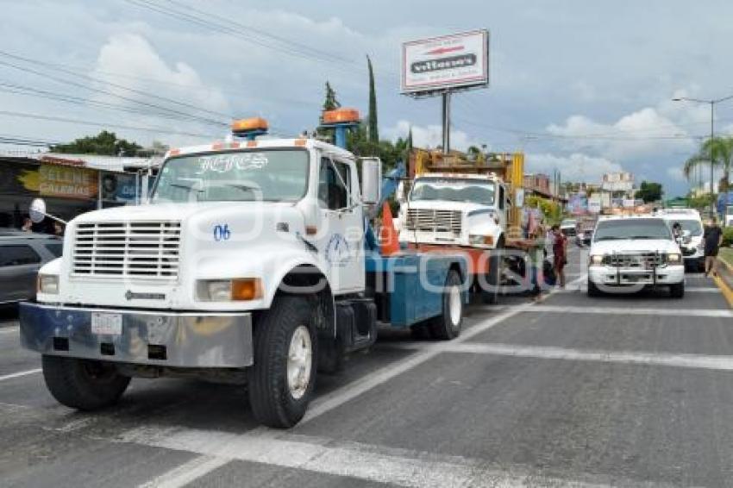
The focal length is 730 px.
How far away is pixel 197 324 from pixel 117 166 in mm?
26988

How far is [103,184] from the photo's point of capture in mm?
25375

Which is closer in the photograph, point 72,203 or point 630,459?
point 630,459

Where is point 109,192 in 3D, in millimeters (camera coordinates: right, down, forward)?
(-9078, -1809, 25672)

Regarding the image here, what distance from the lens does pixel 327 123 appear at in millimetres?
7848

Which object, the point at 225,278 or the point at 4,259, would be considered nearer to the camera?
the point at 225,278

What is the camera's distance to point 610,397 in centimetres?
675

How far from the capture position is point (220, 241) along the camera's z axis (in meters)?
5.54

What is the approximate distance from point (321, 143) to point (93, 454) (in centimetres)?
334

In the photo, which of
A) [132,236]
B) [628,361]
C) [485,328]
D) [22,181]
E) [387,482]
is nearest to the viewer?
[387,482]

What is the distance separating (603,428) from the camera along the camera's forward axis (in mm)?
5754

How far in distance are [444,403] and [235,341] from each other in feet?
7.41

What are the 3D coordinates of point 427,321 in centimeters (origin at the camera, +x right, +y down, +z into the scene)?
(84, 106, 1002)

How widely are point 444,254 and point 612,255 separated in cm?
629

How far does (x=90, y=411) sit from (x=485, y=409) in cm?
341

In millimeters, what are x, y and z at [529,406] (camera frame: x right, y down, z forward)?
(1441, 1441, 6453)

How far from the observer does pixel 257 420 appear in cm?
574

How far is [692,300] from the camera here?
48.5 feet

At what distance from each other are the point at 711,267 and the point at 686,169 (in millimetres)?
32198

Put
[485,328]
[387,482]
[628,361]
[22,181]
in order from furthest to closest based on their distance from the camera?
[22,181] → [485,328] → [628,361] → [387,482]

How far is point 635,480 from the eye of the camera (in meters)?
4.60

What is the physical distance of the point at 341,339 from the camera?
6.67m

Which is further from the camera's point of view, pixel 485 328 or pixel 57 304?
pixel 485 328
